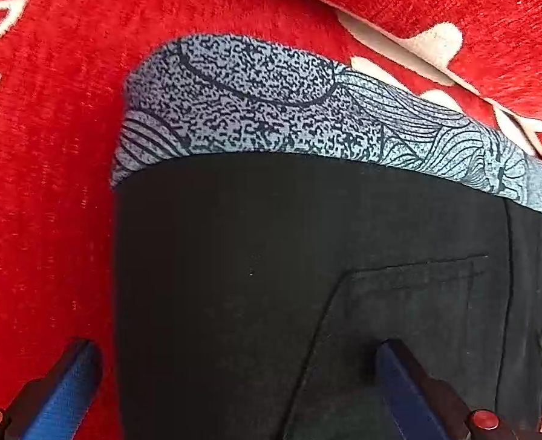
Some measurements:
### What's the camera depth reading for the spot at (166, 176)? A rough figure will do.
0.10 metres

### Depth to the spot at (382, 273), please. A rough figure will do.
0.11 metres

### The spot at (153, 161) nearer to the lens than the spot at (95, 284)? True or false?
true

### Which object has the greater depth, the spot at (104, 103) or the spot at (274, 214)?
the spot at (104, 103)

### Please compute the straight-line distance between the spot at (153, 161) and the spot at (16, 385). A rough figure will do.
0.10 metres

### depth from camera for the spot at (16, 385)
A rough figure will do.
0.10 metres

